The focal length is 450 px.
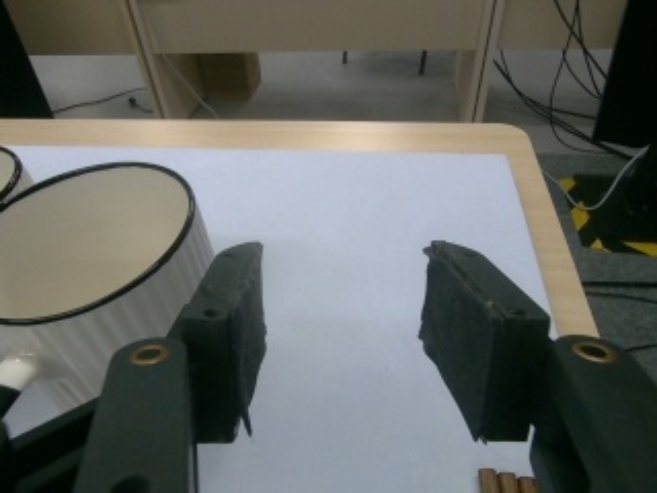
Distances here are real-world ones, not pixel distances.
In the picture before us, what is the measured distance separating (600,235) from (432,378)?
4.158ft

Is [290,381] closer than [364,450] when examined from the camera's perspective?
No

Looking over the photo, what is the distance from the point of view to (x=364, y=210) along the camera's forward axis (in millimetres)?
311

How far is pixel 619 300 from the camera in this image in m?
1.100

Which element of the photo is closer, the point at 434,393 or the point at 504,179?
the point at 434,393

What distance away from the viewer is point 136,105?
2.063 m

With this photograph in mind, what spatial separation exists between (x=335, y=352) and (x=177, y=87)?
1858mm

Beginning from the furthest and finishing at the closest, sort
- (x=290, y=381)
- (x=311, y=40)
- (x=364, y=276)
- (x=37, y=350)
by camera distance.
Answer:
(x=311, y=40) → (x=364, y=276) → (x=290, y=381) → (x=37, y=350)

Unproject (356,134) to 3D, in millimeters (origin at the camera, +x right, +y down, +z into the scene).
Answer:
(26, -108, 431)

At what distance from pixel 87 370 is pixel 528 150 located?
0.376 meters

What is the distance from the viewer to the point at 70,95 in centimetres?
220.3

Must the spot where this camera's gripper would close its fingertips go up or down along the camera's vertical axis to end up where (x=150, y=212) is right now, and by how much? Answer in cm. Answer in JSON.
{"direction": "up", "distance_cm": 2.2}

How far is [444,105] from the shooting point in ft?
6.239

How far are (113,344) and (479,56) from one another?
62.72 inches

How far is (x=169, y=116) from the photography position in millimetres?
1796

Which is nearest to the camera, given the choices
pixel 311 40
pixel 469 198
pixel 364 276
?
pixel 364 276

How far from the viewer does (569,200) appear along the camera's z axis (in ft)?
4.536

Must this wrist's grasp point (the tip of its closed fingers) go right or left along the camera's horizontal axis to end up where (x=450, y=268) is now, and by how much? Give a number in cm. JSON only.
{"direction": "right", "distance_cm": 2.1}

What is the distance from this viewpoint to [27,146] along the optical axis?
411mm

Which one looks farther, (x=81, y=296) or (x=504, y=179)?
(x=504, y=179)

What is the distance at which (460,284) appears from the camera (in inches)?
3.31

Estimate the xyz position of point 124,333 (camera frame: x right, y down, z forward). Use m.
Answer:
(-0.066, 0.028, 0.140)

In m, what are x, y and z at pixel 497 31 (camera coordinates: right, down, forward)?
(0.526, -0.669, 1.413)

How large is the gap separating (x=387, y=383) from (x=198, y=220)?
117 mm

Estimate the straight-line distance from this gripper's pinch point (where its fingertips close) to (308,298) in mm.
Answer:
144

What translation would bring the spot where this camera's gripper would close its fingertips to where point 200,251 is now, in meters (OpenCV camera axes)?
(-0.051, -0.005, 0.051)

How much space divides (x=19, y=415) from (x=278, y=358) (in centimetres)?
12.7
